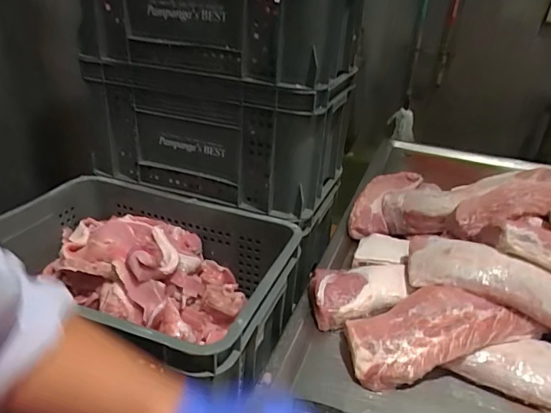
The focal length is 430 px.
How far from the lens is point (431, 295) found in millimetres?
773

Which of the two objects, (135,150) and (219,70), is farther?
(135,150)

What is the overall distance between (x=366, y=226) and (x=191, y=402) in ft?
2.543

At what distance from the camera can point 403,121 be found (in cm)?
248.3

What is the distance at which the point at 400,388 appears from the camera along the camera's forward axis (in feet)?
2.306

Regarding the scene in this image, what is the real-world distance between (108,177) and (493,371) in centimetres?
82.0

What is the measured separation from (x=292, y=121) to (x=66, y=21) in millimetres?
480

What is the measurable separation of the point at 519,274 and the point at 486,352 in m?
0.157

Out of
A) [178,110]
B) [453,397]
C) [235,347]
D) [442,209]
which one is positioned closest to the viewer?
[235,347]

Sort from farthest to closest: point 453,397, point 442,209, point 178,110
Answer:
point 442,209 → point 178,110 → point 453,397

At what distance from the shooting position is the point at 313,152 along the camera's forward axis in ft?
2.497

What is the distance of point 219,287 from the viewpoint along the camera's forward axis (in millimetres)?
842

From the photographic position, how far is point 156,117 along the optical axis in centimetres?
83.9

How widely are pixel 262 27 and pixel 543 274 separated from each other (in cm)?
65.4

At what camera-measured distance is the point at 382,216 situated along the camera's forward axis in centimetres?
116.4

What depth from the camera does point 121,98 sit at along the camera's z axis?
0.840 meters

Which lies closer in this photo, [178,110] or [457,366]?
[457,366]

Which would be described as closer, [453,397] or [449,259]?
[453,397]

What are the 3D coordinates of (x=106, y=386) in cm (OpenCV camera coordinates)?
(-14.4, 15.4, 36.6)

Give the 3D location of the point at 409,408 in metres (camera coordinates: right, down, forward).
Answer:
(0.212, 0.320, 0.678)

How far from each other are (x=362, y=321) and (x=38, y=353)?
1.846 ft

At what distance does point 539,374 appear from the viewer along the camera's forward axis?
70.5cm

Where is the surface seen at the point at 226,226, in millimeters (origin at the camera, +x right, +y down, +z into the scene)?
(-97, 40, 846)
